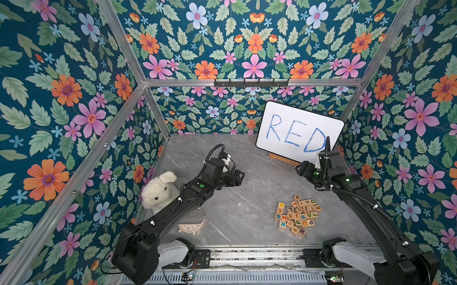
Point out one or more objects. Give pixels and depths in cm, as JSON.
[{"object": "wooden G letter block", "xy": [297, 197], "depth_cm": 90.6}]
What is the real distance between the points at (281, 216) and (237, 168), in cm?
37.4
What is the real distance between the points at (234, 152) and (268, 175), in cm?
27.1
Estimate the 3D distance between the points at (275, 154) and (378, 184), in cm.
54.5
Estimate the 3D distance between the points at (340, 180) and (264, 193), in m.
0.486
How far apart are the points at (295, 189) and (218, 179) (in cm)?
49.6
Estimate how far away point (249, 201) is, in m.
0.923
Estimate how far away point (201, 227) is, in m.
0.826
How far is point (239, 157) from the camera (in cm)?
111.2
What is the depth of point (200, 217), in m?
0.810
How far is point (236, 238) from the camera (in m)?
0.813
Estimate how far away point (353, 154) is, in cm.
106.9
